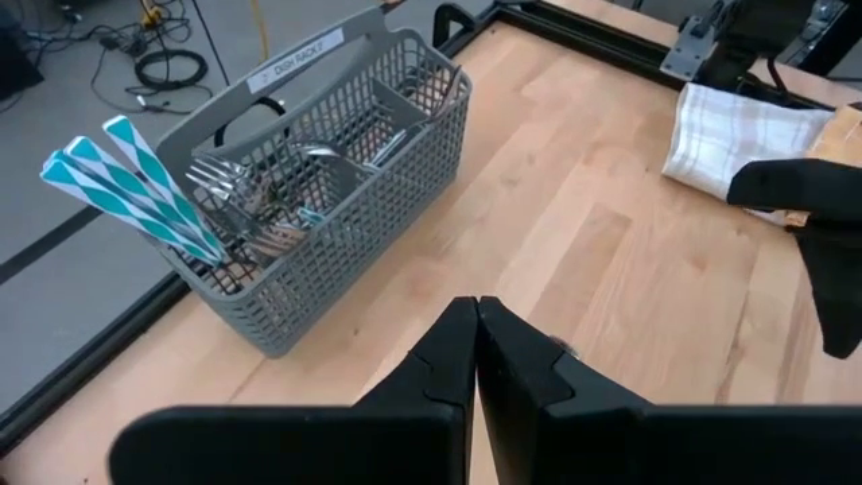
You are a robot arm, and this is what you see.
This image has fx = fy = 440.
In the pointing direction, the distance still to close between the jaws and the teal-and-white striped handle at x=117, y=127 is 16.0 cm.
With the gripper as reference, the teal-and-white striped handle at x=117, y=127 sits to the left.
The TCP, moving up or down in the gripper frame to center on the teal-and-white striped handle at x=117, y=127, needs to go 3.5 cm up.
